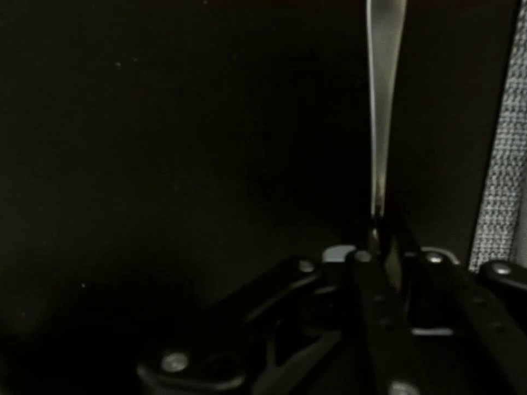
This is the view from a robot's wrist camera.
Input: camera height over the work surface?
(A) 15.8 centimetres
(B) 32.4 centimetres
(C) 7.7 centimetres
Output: (A) 15.8 centimetres
